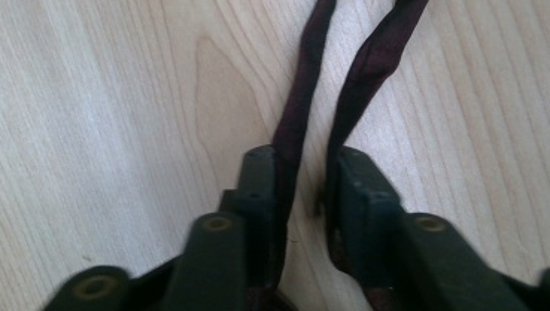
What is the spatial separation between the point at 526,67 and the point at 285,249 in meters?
0.10

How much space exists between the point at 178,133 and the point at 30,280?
74mm

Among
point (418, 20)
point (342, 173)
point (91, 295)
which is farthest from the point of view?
point (418, 20)

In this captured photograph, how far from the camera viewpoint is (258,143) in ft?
0.35

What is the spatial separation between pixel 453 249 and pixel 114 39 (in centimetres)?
11.3

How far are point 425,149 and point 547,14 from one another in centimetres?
5.8

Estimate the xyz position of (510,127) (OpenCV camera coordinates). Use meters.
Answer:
(0.078, -0.009, 0.106)

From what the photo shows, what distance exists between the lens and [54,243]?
111mm

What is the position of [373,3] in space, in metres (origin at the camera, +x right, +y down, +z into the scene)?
(0.032, -0.049, 0.104)

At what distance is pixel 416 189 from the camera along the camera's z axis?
10.7 centimetres

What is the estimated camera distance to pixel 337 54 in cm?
10.5

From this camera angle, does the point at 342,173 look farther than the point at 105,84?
No

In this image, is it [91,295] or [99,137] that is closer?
[91,295]

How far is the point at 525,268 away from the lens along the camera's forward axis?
10.8 centimetres

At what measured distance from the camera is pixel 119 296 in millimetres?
55

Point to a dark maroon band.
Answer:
[351,75]

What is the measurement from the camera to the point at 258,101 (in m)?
0.11

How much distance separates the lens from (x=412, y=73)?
0.10m
